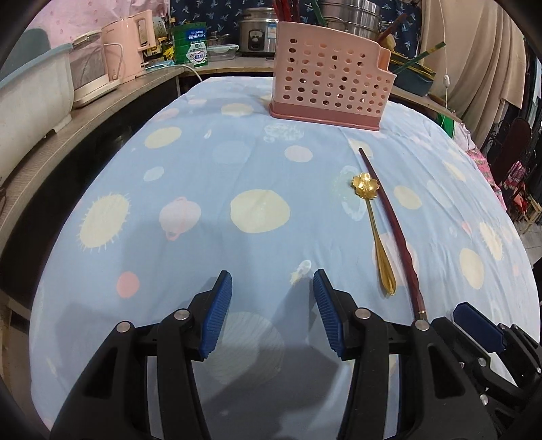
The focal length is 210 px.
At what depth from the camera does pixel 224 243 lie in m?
0.141

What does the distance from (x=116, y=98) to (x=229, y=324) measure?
0.466m

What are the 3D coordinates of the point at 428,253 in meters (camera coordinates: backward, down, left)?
(-0.143, 0.029, -0.137)

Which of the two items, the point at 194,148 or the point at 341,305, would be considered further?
the point at 194,148

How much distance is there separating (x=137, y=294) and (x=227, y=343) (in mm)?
68

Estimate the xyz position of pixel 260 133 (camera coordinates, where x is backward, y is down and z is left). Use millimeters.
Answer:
(-238, -105, 14)

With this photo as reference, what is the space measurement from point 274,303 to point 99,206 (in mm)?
188

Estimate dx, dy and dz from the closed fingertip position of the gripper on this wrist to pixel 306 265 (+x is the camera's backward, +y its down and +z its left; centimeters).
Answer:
(-0.4, -0.5, -2.4)

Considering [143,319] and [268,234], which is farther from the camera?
[268,234]

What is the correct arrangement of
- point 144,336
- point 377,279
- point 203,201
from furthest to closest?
1. point 203,201
2. point 377,279
3. point 144,336

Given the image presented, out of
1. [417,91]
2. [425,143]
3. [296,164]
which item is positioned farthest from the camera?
[417,91]

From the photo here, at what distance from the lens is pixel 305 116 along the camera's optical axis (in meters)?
0.273

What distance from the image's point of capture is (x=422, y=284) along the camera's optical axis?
0.125 metres

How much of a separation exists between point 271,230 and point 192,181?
87mm

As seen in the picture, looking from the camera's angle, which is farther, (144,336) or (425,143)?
(425,143)

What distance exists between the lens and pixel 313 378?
8.8 cm

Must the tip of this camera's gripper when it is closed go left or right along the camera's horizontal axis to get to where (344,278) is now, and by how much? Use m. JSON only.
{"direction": "right", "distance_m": 0.048}

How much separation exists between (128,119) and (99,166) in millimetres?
151

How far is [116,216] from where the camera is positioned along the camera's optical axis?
0.487 feet

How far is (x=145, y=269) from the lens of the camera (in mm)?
122

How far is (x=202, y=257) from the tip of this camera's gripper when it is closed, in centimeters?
4.7

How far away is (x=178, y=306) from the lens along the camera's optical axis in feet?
0.361

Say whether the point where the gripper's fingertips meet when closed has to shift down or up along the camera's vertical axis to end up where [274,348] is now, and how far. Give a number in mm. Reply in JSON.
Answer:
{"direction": "down", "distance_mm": 37}

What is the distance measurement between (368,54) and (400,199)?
203mm

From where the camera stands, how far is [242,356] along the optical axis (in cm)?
9.6

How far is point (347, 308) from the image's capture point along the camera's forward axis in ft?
0.266

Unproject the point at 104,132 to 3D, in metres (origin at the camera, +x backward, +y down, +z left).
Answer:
(-0.376, -0.228, 0.436)
